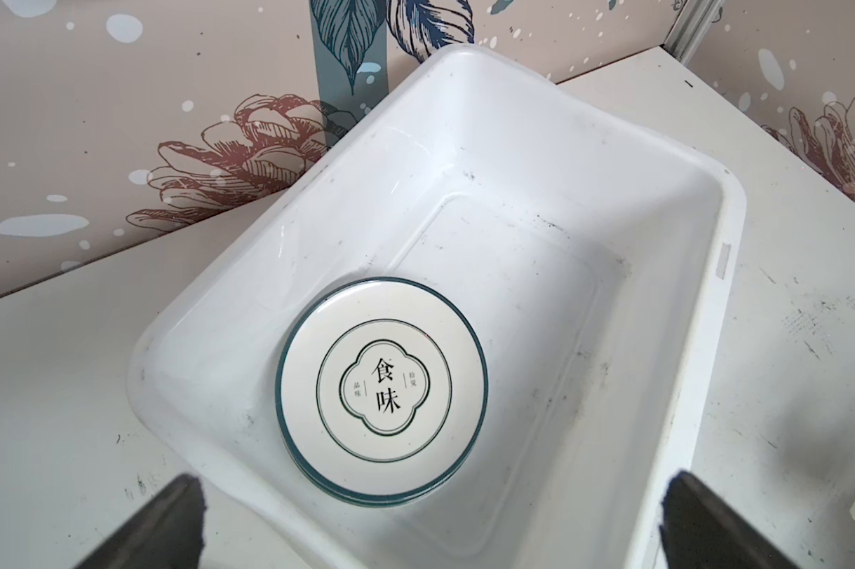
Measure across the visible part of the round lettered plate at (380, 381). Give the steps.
Physical span ≈ 18.1 cm
Edges: (276, 391), (487, 391)
Span in pixels = 487 - 276 = 211 px
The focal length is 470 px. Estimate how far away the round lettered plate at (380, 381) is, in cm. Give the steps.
Depth = focal length * physical span / span in pixels = 470 * 18.1 / 211 = 40.3 cm
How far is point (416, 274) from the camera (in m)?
0.499
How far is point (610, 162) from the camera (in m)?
0.481
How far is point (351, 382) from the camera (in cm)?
41.2
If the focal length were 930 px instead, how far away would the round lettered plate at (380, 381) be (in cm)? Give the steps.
Depth = focal length * physical span / span in pixels = 930 * 18.1 / 211 = 79.8 cm
